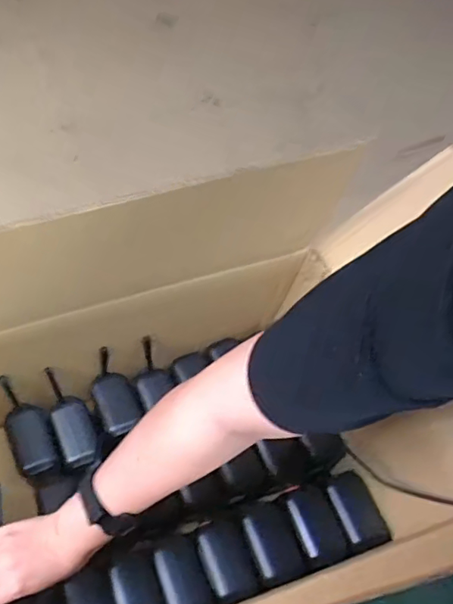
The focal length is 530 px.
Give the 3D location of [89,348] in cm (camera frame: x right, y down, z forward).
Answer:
(-18.2, 6.5, 65.8)

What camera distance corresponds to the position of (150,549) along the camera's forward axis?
59.0cm

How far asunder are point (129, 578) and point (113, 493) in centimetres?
21.2

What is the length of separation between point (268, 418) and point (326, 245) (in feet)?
1.201

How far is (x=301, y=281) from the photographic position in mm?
736

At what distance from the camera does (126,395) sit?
2.271ft

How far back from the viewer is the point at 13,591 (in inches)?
16.84

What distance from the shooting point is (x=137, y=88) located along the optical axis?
2.202 metres

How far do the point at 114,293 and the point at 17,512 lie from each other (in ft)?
1.090

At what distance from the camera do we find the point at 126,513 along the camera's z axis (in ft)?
1.410

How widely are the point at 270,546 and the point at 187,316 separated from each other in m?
0.299

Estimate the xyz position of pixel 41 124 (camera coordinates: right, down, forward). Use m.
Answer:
(-0.727, -0.653, 2.012)

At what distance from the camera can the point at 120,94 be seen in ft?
7.108

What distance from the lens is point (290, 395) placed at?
1.045 feet

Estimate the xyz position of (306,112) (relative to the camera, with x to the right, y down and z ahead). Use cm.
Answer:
(24.2, -66.0, 216.1)

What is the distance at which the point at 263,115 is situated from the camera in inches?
86.46
